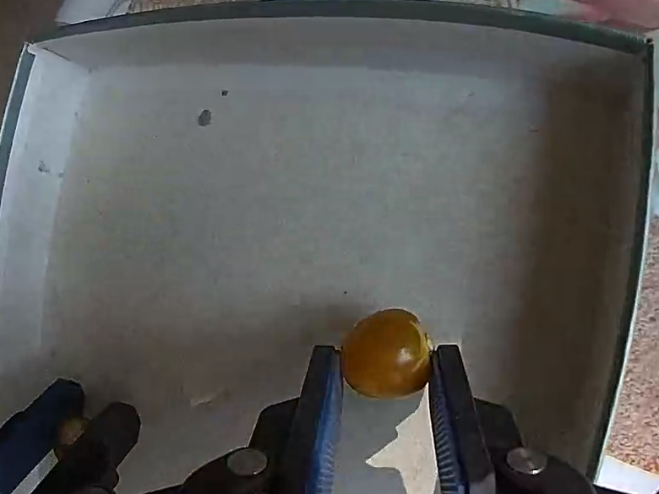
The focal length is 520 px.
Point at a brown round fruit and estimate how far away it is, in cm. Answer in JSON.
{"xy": [387, 351], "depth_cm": 11.8}
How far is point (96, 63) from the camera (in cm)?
17.9
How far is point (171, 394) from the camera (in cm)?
15.9
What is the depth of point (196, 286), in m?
0.16
